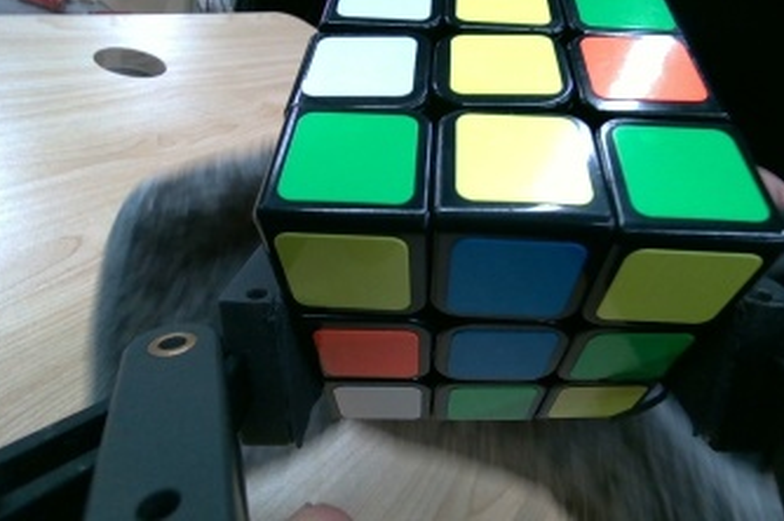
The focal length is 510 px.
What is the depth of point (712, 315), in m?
0.074
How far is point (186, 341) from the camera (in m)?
0.071
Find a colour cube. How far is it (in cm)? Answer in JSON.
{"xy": [522, 224], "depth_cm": 6.2}
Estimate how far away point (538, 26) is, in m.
0.083
